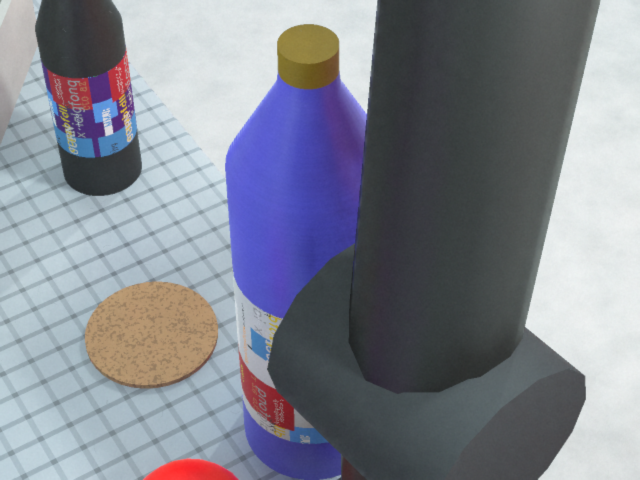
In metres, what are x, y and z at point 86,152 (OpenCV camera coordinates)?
(-0.169, -0.063, 0.978)

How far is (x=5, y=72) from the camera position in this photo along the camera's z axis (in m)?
1.050

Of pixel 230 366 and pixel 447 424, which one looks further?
pixel 230 366

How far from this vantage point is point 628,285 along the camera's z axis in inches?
74.03

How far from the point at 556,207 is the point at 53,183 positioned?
110.9cm

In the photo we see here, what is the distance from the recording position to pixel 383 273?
1.815ft

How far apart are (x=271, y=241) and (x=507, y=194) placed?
204 mm

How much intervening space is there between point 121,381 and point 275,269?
9.03 inches

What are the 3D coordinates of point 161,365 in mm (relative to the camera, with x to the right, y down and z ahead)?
(-106, 84, 898)

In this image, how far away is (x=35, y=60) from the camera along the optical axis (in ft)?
3.671

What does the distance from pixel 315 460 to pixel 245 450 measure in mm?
54

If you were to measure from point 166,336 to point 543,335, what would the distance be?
0.994 metres

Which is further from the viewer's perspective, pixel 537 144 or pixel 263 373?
pixel 263 373

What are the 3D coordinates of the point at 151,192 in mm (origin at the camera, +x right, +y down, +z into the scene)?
(-127, -36, 1014)

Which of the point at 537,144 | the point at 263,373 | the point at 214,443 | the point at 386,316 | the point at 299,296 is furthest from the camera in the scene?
the point at 214,443

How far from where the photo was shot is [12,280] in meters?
0.954

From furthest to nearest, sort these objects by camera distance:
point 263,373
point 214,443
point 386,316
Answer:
1. point 214,443
2. point 263,373
3. point 386,316

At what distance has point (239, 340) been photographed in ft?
2.588

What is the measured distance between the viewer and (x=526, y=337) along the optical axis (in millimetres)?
611

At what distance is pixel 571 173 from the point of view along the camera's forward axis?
203.2 centimetres

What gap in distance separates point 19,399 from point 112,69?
0.769ft

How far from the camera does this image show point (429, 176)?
0.503 metres

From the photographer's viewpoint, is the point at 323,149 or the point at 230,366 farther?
the point at 230,366
